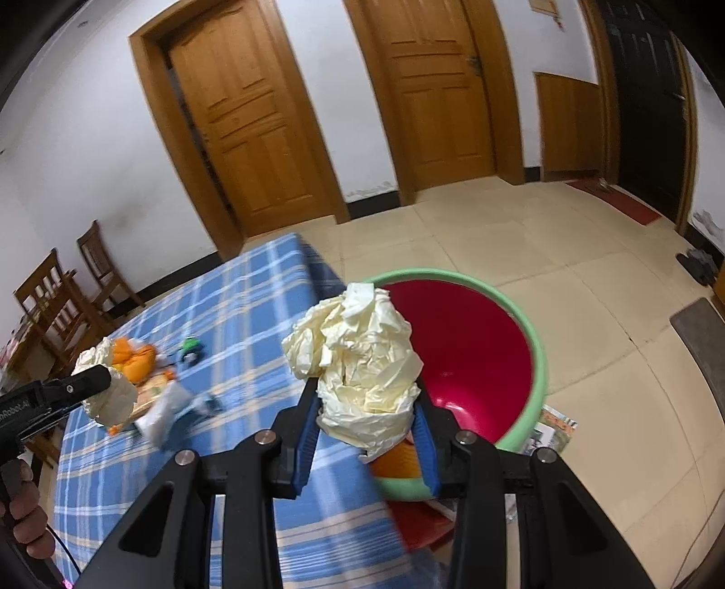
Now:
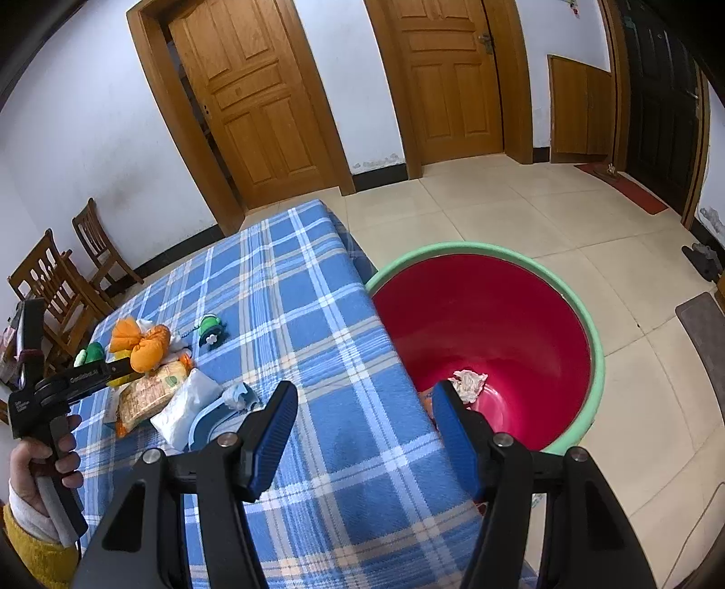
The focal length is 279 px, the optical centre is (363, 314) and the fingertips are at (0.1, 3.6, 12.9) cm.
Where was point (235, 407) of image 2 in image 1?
[202, 412]
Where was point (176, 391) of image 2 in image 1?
[157, 399]
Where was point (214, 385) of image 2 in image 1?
[187, 394]
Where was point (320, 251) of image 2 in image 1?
[287, 281]
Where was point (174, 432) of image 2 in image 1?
[153, 431]
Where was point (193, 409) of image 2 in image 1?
[169, 414]
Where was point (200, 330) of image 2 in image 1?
[183, 350]
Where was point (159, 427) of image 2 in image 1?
[141, 428]
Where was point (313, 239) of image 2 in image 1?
[283, 271]
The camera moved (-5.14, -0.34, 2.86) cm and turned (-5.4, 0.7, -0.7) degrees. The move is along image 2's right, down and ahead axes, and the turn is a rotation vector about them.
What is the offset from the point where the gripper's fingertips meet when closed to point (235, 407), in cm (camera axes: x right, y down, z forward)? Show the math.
Match in image 1: (202, 412)
Lens distortion: too large to triangulate
Depth ~ 18.5 cm
Right of the camera ~ -9.6 cm
Down from the camera ~ 6.9 cm
From the fingertips = (right, down, depth) - fingertips = (-9.6, 6.9, 18.5) - (0.1, 3.6, 12.9) = (-9.7, 3.3, 5.6) cm
Is that point where the fingertips would close? no
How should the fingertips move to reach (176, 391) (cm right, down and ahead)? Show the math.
Match in image 1: (157, 399)
Lens distortion: too large to triangulate
Depth ~ 19.9 cm
Right of the camera ~ -16.5 cm
Down from the camera ~ 6.8 cm
From the fingertips = (right, down, depth) - fingertips = (-16.5, 6.8, 19.9) - (0.1, 3.6, 12.9) = (-16.6, 3.2, 7.0) cm
Is that point where the fingertips would close? no
